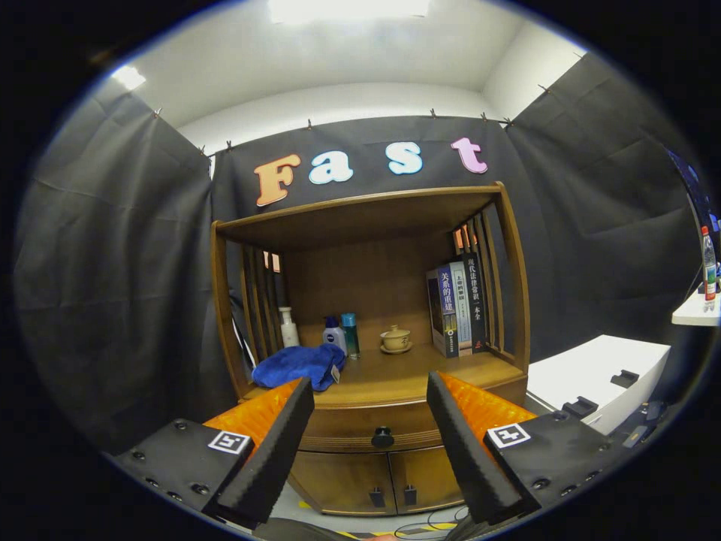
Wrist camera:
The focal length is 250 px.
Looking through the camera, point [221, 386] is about 91 cm away.
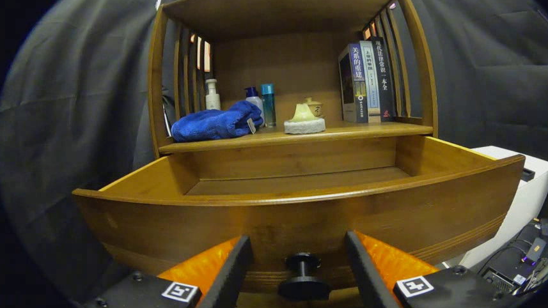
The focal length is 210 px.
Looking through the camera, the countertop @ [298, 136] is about 36 cm away.
